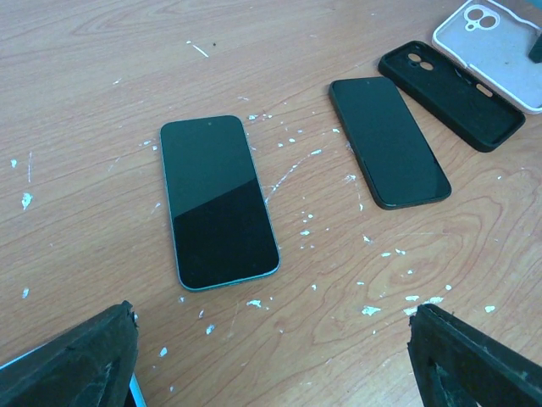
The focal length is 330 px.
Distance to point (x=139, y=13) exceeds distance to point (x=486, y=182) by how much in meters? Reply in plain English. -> Point (x=139, y=13) sits 0.067 m further back.
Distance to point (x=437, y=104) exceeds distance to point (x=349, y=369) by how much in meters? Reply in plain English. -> Point (x=437, y=104) sits 0.122 m further back.
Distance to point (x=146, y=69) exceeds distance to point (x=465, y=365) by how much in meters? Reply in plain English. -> Point (x=146, y=69) sits 0.256 m further back.
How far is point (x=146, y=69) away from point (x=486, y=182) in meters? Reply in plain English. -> Approximately 0.340 m.
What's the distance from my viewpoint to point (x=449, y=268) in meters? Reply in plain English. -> About 0.253 m from the camera.
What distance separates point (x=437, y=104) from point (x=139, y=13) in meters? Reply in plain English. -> 0.337 m
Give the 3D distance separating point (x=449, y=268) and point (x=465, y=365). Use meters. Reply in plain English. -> I'd say 0.210 m.
